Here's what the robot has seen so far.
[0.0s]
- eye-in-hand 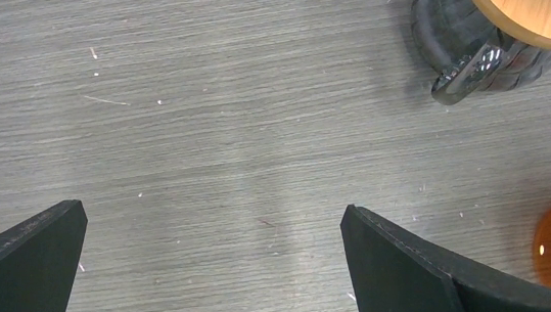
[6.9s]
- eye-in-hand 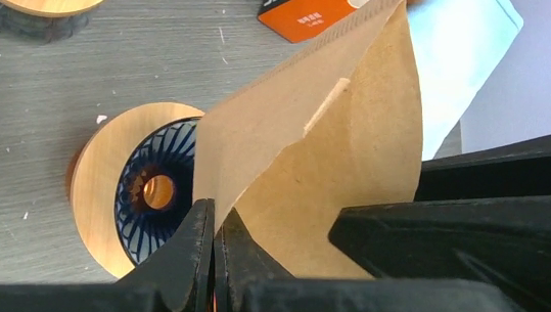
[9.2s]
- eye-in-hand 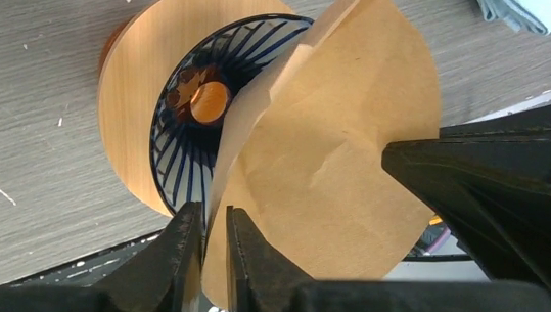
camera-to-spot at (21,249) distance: 324 millimetres
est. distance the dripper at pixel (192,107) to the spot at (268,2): 65 millimetres
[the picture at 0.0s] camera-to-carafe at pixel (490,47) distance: 274 millimetres
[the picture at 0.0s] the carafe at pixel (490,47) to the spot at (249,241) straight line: 198 millimetres
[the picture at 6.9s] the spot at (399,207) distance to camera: 132 millimetres
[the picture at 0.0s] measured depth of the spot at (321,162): 340 millimetres
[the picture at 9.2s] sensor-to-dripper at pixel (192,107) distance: 232 millimetres
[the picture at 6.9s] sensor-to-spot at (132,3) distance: 403 millimetres
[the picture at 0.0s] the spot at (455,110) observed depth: 354 millimetres
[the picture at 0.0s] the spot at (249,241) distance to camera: 327 millimetres
